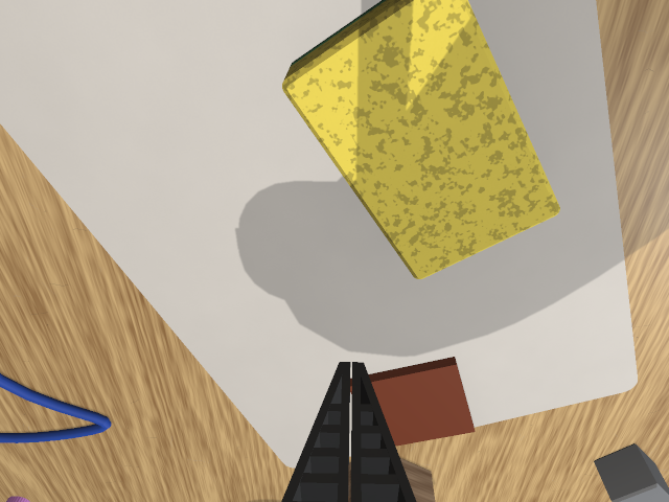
Order the sponge at (423, 131) and the tile at (422, 402) by distance to the camera: which is closest?
sponge

I'd like to know the distance between the tile at (422, 402) and the block at (632, 477). Give it in inches. A rough figure will do.
6

I want to know how far the point at (112, 149) is from the sponge at (423, 131). Give it in inches. A rough figure will do.
5

In this image, which is closer: the block at (632, 477) or the point at (520, 50)?
point at (520, 50)

Give me the direct distance from the point at (394, 212) to the point at (608, 76). Give it in inches. A rough figure will do.
4

Estimate how far from the lens the point at (104, 141) is. Give it in inches. A rough figure will do.
9

What is the distance between the camera and the point at (448, 207)? Give it in inches. A rough figure will do.
8

